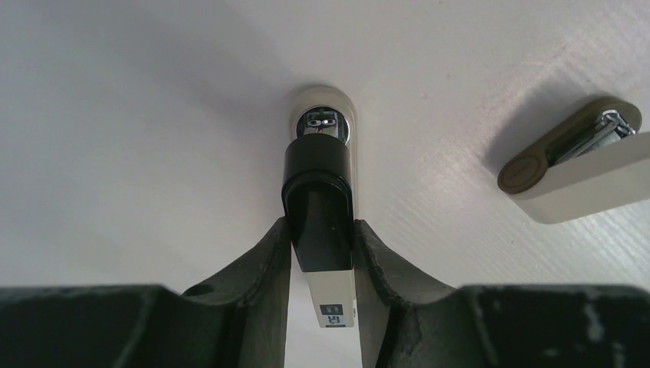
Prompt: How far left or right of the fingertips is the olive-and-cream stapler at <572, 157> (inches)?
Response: right 4.6 in

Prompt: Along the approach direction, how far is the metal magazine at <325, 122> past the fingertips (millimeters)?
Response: approximately 49 mm

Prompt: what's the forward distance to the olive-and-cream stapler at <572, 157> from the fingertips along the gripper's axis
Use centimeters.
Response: approximately 2.6 cm

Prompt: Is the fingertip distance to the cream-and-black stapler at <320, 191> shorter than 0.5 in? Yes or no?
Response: no

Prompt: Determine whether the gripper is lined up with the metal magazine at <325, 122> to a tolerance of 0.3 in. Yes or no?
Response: no

